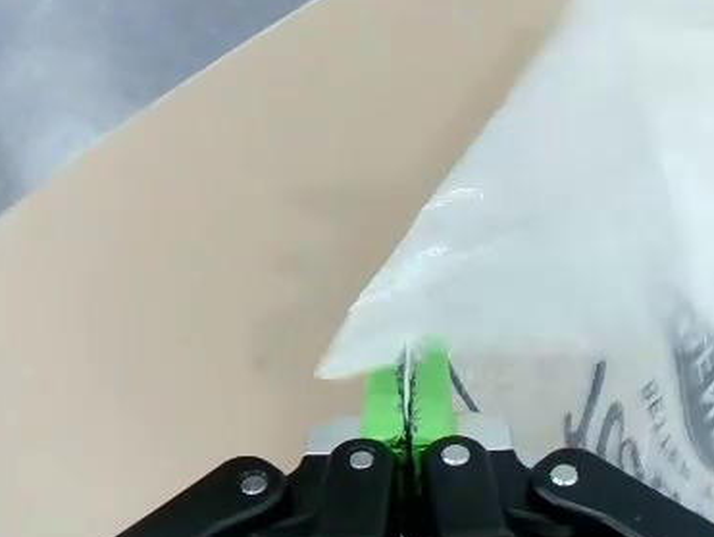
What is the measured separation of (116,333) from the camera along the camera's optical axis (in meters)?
0.426

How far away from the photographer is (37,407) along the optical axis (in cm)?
44.6

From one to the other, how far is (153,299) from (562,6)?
29.5 cm

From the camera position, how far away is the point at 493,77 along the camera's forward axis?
36.4 centimetres

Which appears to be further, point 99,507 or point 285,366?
point 99,507

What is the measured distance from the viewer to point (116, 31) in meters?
1.398

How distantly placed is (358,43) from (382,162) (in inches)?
2.73

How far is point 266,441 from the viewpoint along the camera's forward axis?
0.408m

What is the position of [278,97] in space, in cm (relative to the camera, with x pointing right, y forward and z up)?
(-4.6, 39.1, 9.8)

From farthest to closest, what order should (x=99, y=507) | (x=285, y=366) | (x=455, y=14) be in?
(x=99, y=507) → (x=285, y=366) → (x=455, y=14)

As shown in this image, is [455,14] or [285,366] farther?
[285,366]

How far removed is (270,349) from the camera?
15.88 inches

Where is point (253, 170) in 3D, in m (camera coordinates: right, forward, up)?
(-0.060, 0.398, 0.056)

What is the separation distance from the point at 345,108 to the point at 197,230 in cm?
11.3

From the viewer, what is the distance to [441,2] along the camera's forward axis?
36.6cm

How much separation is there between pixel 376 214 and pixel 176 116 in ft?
0.450

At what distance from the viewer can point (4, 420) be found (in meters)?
0.454

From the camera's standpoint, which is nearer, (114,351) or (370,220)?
(370,220)

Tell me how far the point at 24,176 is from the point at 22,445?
1193 mm

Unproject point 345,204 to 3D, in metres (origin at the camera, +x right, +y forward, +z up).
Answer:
(-0.007, 0.387, 0.035)

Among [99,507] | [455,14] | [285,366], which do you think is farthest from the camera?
[99,507]

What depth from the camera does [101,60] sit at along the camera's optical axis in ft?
4.621
